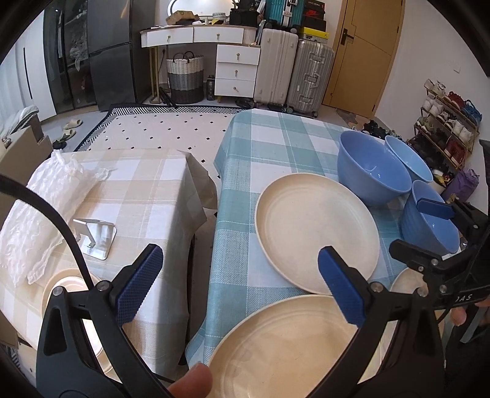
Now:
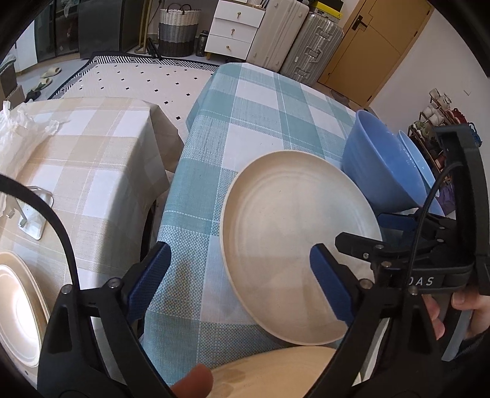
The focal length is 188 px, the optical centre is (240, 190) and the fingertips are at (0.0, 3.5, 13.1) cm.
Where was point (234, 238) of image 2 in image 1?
[265, 234]
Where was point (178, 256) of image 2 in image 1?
[230, 246]
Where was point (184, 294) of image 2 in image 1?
[236, 269]
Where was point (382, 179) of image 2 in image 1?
[367, 182]
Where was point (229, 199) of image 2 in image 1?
[258, 211]
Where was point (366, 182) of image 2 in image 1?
[356, 186]
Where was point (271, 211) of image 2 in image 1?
[288, 216]
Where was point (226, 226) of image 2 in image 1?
[259, 226]
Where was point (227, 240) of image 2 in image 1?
[261, 235]
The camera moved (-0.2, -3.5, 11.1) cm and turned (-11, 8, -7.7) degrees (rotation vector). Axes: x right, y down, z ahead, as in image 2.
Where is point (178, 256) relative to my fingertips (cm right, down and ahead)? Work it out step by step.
In image 1: (230, 246)
Lens distortion: small
Corrected for the turn = (230, 246) rotated by (11, -8, 7.7) degrees = (199, 206)
Shift in y = 206 - 256 = -50 px
Pixels from centre = 206 - 190 = 16 px
Depth = (focal length × move down - pixels from centre × move ahead) / shift = (188 × (-3.5) - 16 × 11.1) / (-50) = (-658 - 177.6) / (-50) = -835.6 / (-50) = 16.7 cm
Right of the camera ≈ -6.0 cm
Down from the camera ≈ 6.3 cm
Offset = (right, down, depth) - fingertips = (-6.0, 6.3, 16.7) - (0.0, 3.5, 13.1) = (-6.0, 2.8, 3.6) cm
Is that point where the fingertips would close? no
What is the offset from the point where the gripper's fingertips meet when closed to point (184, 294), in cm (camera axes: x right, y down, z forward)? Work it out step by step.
In image 1: (236, 269)
Lens distortion: too large to triangulate
Estimated depth ≈ 14.2 cm
Right of the camera ≈ -4.9 cm
Down from the camera ≈ 9.1 cm
Offset = (right, down, depth) - fingertips = (-4.9, 9.1, 14.2) - (0.0, 3.5, 13.1) = (-4.9, 5.6, 1.1) cm
Is that point where the fingertips would close? no
